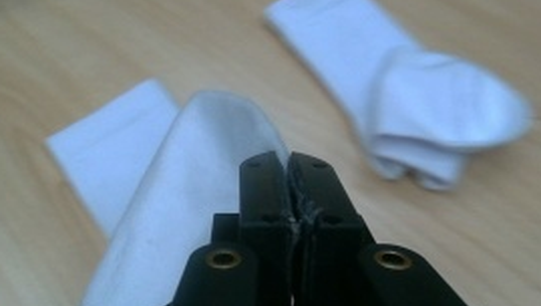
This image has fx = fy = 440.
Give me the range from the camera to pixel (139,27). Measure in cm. Roughly 29.2 cm.
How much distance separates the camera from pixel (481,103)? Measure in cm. Roughly 23.1 cm.
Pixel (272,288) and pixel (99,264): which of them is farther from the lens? Pixel (99,264).
